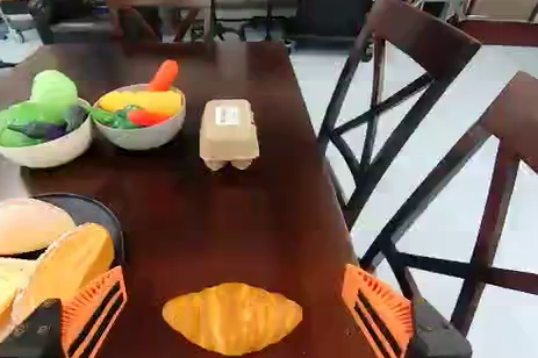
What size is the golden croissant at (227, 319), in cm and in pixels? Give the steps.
True size ≈ 14.2 cm
Edges: (164, 319), (301, 319)
Size in pixels = 301 − 164 = 137 px
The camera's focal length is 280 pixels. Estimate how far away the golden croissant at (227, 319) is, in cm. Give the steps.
Distance = focal length × true size ÷ size in pixels = 280 × 14.2 ÷ 137 = 29.0 cm
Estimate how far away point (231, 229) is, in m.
0.397
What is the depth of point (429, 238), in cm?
123.6
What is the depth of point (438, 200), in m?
1.395
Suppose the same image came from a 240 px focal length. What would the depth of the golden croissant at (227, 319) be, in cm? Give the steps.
Distance = focal length × true size ÷ size in pixels = 240 × 14.2 ÷ 137 = 24.9 cm
